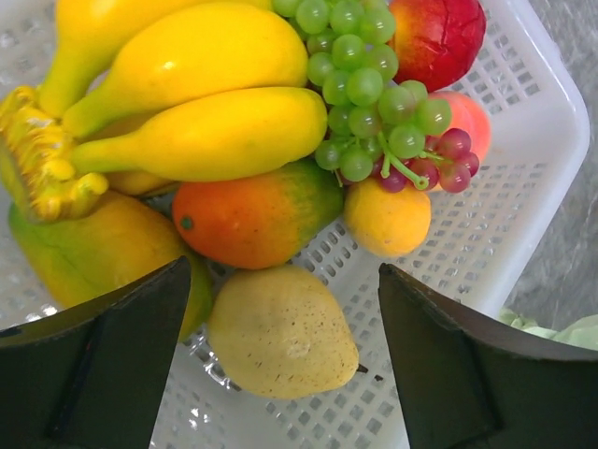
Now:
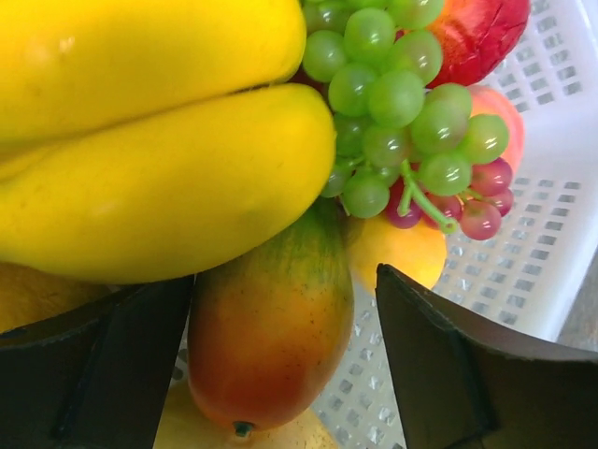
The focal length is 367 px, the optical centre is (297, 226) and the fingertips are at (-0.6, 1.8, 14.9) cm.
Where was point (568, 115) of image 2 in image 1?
[531, 111]
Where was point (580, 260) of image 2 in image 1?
[543, 214]
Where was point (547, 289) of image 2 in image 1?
[515, 237]
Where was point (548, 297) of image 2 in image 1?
[514, 245]
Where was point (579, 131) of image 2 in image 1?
[543, 122]
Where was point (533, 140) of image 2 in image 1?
[507, 135]
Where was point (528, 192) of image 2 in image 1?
[505, 174]
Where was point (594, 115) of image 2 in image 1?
[552, 108]
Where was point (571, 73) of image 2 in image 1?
[528, 78]
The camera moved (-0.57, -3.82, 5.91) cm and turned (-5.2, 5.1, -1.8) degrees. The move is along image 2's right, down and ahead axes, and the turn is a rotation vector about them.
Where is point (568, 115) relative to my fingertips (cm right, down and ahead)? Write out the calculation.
Same point in image 1: (531, 111)
Lens distortion: small
Corrected for the turn = (531, 111) rotated by (5.2, -5.1, 1.8) degrees = (498, 87)
Shift in x = 498 − 568 = -70 px
Pixels from centre = 498 − 297 = 201 px
Depth = (focal length × move right − pixels from centre × move ahead) ÷ shift = (367 × (-0.57) − 201 × 5.91) ÷ (-70) = (-209.19 − 1187.91) ÷ (-70) = -1397.1 ÷ (-70) = 20.0 cm
Right of the camera ≈ 15.0 cm
Down from the camera ≈ -6.2 cm
Offset = (right, down, depth) − fingertips = (15.0, -6.2, 20.0) − (-0.6, 1.8, 14.9) = (15.6, -8.0, 5.1) cm
Would the fingertips close on that exact spot? no
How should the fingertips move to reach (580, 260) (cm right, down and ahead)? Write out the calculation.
Same point in image 1: (543, 214)
Lens distortion: small
Corrected for the turn = (543, 214) rotated by (5.2, -5.1, 1.8) degrees = (500, 189)
Shift in x = 500 − 580 = -80 px
Pixels from centre = 500 − 297 = 203 px
Depth = (focal length × move right − pixels from centre × move ahead) ÷ shift = (367 × (-0.57) − 203 × 5.91) ÷ (-80) = (-209.19 − 1199.73) ÷ (-80) = -1408.92 ÷ (-80) = 17.6 cm
Right of the camera ≈ 13.8 cm
Down from the camera ≈ 1.6 cm
Offset = (right, down, depth) − fingertips = (13.8, 1.6, 17.6) − (-0.6, 1.8, 14.9) = (14.4, -0.2, 2.7) cm
Would the fingertips close on that exact spot? no
